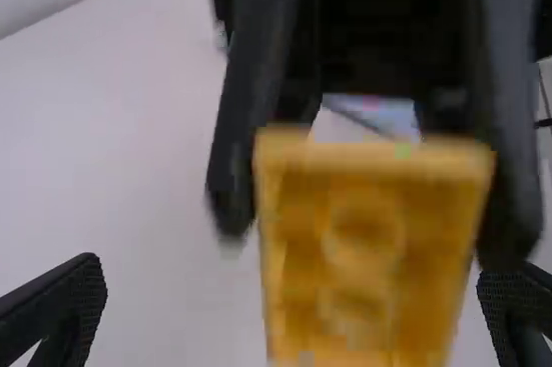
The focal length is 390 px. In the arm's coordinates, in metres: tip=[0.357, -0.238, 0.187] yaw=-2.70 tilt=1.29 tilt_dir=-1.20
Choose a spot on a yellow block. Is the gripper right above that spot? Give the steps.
Yellow block: pixel (369, 257)
Going straight down, the gripper lands: below the picture
Offset right in the picture ≈ 0.002 m
Offset up in the picture ≈ -0.017 m, after correcting for the viewing angle (in raw pixels, the point is above the landing spot)
Picture right, in the arm's axes = (cos(yaw), sin(yaw)) = (cos(-2.70), sin(-2.70)) = (-0.904, -0.427)
Picture up, in the arm's axes = (-sin(yaw), cos(yaw)) = (0.427, -0.904)
Move = offset right × picture right + offset up × picture up = 0.002 × (-0.904, -0.427) + (-0.017) × (0.427, -0.904) = (-0.009, 0.015) m
Goal = tip + move = (0.357, -0.238) + (-0.009, 0.015) = (0.348, -0.223) m
Length of the move = √((-0.009)² + 0.015²) = 0.017 m
Lined up (within 0.02 m)? 0.017 < 0.02, so yes
